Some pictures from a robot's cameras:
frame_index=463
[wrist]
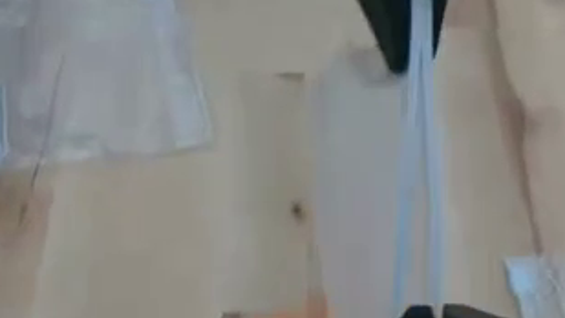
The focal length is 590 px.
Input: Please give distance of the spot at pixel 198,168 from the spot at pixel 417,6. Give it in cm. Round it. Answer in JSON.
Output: {"estimate_cm": 23}
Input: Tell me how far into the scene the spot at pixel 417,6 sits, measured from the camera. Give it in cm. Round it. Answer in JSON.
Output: {"estimate_cm": 13}
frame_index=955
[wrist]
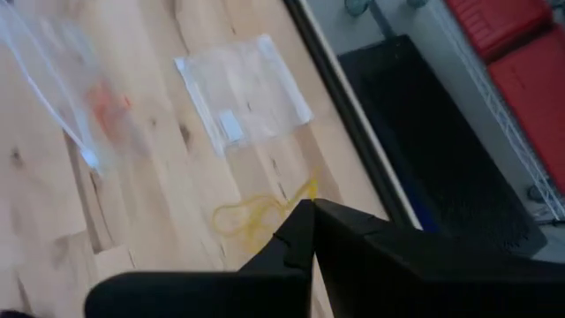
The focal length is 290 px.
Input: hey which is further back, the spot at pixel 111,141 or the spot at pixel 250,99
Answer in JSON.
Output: {"estimate": "spot at pixel 250,99"}
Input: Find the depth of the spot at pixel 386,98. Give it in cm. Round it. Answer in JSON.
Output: {"estimate_cm": 66}
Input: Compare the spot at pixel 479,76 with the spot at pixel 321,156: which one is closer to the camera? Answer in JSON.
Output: {"estimate": "spot at pixel 321,156"}
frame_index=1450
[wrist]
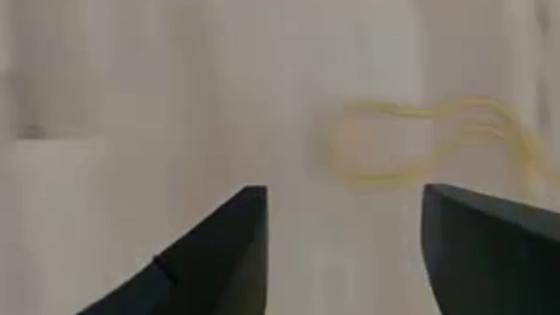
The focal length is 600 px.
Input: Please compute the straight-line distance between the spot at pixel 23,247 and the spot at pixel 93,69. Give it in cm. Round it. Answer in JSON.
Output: {"estimate_cm": 8}
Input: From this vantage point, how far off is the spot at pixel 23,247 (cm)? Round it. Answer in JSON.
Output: {"estimate_cm": 26}
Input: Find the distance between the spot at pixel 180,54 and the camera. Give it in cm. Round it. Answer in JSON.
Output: {"estimate_cm": 26}
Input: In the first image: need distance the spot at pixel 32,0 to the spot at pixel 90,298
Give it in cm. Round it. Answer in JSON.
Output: {"estimate_cm": 20}
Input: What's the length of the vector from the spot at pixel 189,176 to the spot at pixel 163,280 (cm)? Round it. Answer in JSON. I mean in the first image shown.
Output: {"estimate_cm": 6}
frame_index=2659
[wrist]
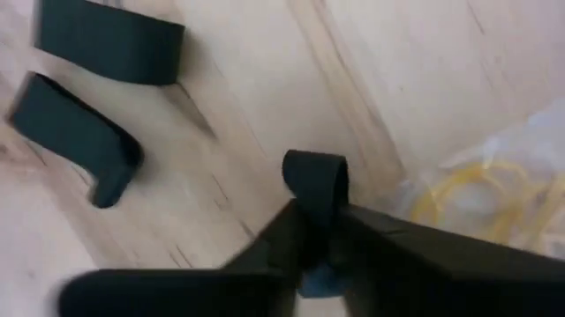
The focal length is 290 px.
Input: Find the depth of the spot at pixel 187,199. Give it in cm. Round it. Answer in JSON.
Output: {"estimate_cm": 12}
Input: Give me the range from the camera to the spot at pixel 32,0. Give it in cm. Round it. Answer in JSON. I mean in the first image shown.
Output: {"estimate_cm": 41}
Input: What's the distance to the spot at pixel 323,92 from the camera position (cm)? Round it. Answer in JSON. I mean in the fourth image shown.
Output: {"estimate_cm": 10}
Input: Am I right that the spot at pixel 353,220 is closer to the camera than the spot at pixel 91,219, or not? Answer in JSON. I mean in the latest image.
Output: {"estimate": true}
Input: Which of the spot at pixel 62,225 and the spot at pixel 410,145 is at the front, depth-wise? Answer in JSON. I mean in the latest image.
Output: {"estimate": "spot at pixel 410,145"}
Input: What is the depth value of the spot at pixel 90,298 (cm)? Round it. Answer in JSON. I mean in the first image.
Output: {"estimate_cm": 30}
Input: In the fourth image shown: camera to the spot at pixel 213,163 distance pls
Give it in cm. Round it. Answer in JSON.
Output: {"estimate_cm": 11}
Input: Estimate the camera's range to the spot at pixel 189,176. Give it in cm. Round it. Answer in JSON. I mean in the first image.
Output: {"estimate_cm": 34}
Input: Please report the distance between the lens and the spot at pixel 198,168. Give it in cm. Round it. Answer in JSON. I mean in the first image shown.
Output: {"estimate_cm": 35}
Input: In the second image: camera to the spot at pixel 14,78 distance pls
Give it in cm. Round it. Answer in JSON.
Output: {"estimate_cm": 35}
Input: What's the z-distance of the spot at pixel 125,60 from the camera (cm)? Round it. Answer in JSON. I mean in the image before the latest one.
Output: {"estimate_cm": 26}
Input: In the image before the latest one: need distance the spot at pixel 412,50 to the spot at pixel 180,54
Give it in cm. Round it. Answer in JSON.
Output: {"estimate_cm": 10}
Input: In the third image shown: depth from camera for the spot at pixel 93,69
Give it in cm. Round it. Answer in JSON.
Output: {"estimate_cm": 26}
